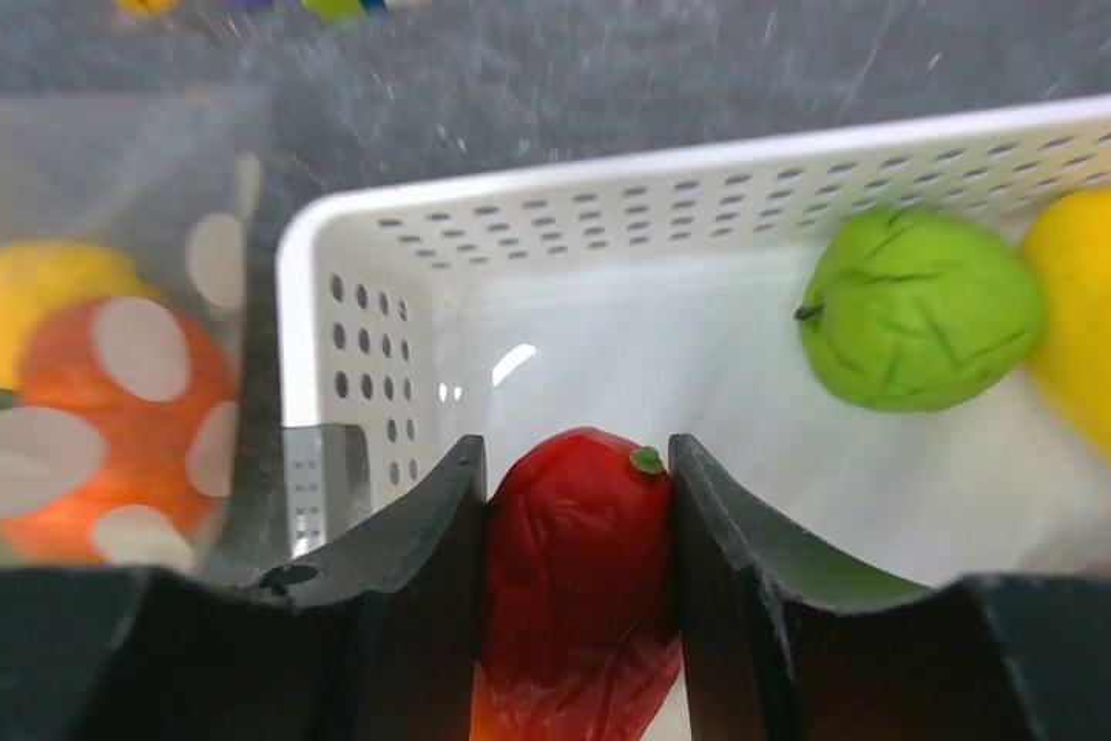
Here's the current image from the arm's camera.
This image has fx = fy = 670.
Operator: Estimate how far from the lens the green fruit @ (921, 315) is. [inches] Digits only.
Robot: 8
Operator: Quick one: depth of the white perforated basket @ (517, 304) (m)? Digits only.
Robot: 0.27
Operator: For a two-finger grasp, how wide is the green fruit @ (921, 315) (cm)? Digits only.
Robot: 7
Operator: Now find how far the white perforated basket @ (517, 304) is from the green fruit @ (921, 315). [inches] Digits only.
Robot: 6
